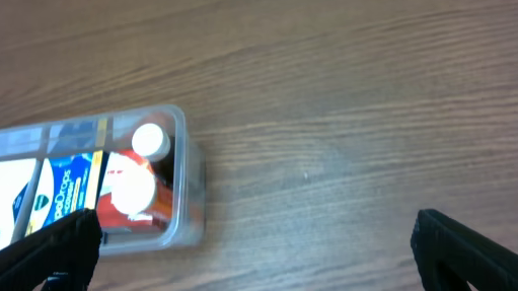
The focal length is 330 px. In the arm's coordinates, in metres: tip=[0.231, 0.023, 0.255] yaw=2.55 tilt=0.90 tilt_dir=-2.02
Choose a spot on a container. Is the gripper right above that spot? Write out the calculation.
Container: pixel (86, 134)
Going straight down, the gripper lands at: (299, 257)
Error right in the picture ~ -0.225 m
Error up in the picture ~ 0.123 m
Picture right, in the arm's axes = (cos(yaw), sin(yaw)) = (cos(2.55), sin(2.55)) = (-0.830, 0.558)
Picture up, in the arm's axes = (-sin(yaw), cos(yaw)) = (-0.558, -0.830)
Move = error right * picture right + error up * picture up = -0.225 * (-0.830, 0.558) + 0.123 * (-0.558, -0.830) = (0.118, -0.228) m
New position = tip + move = (0.231, 0.023) + (0.118, -0.228) = (0.349, -0.205) m
Distance to move = sqrt(0.118**2 + (-0.228)**2) = 0.257 m
Lined up (within 0.02 m)? 0.257 >= 0.02, so no
